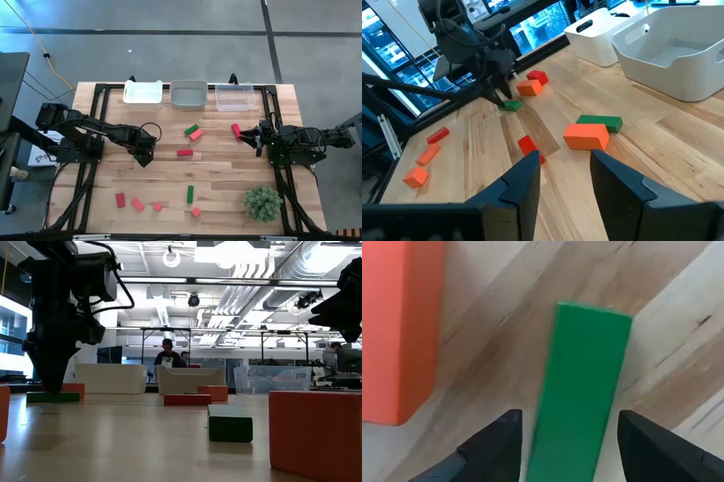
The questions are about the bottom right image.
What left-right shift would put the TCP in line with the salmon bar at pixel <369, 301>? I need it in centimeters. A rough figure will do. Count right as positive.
-5
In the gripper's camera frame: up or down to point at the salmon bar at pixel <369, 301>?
up
